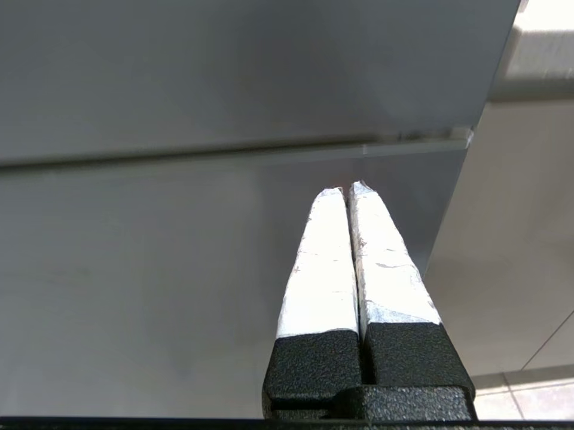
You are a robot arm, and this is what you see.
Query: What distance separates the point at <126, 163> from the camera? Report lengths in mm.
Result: approximately 263 mm
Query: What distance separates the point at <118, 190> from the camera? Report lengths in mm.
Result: approximately 272 mm
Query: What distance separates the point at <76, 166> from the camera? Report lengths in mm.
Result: approximately 262 mm
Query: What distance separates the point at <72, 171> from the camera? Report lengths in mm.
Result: approximately 261 mm
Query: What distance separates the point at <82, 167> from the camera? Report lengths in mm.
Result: approximately 262 mm
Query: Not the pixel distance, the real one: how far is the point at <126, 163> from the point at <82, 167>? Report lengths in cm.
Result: approximately 2.8 cm
